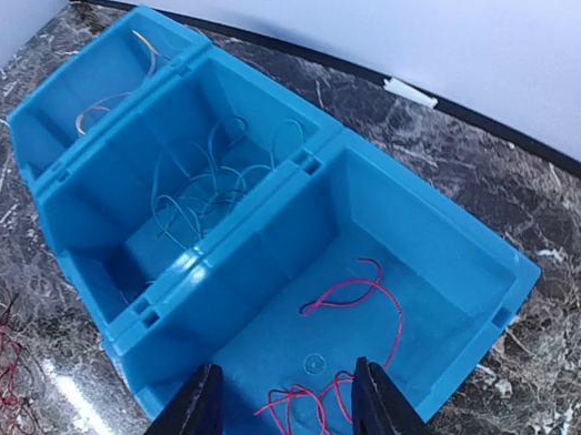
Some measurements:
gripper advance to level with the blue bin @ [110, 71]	35.8 centimetres
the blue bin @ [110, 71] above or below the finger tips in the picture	Above
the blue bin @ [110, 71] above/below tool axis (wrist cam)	Up 3.9 centimetres
